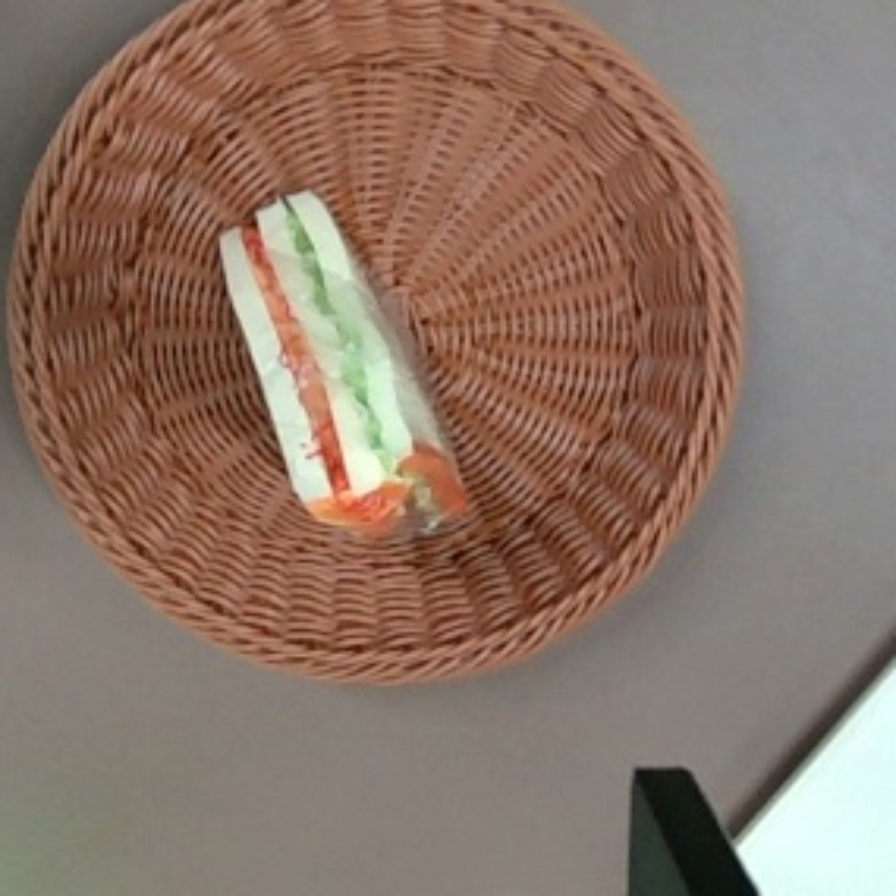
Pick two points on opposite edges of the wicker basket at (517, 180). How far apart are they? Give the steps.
Real span: about 28.9 cm
Opposite edges: (11, 317), (740, 317)
Apparent span = 740 - 11 = 729 px
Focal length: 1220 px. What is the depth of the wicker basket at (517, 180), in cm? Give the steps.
Depth = focal length * real span / apparent span = 1220 * 28.9 / 729 = 48.4 cm
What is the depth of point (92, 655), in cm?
58.0
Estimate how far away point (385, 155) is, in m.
0.51
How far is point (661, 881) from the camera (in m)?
0.13
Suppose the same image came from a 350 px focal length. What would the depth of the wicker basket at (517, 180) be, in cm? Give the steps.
Depth = focal length * real span / apparent span = 350 * 28.9 / 729 = 13.9 cm
